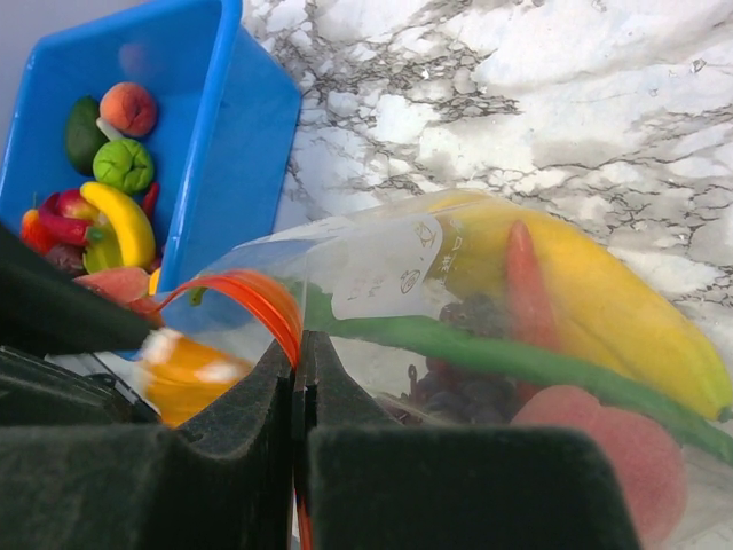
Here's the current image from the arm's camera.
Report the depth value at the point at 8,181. 56.5 cm
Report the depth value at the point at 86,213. 54.6 cm
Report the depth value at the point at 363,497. 3.1 cm
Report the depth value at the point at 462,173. 38.1 cm
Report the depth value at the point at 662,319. 29.2 cm
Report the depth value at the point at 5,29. 56.3 cm
